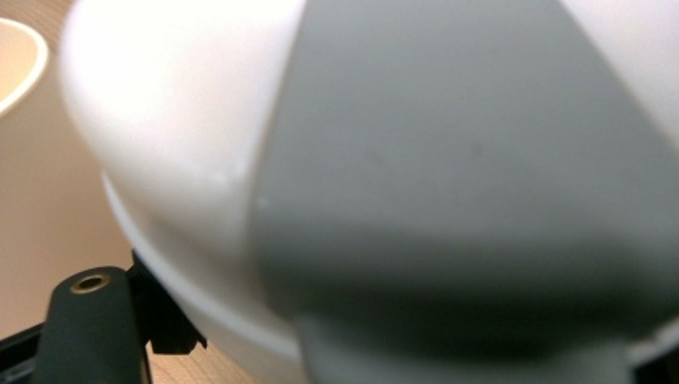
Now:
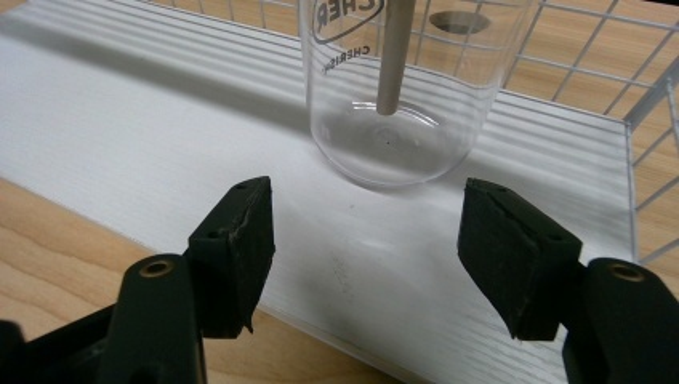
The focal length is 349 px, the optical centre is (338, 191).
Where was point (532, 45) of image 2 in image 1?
out of view
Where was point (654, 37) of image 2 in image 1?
out of view
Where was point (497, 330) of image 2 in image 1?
out of view
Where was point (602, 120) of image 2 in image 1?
out of view
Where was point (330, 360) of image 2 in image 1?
out of view
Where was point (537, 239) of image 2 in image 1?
on the gripper
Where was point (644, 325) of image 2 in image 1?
on the gripper
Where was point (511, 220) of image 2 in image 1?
on the gripper
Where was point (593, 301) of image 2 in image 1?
on the gripper
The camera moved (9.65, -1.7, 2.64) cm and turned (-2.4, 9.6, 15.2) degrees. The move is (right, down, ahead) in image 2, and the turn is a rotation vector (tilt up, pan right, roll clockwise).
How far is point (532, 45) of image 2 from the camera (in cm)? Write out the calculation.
In image 1: out of view, so can't triangulate
Estimated depth ≈ 23.9 cm
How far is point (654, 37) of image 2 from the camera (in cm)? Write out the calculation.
In image 1: out of view, so can't triangulate
Estimated depth ≈ 24.5 cm
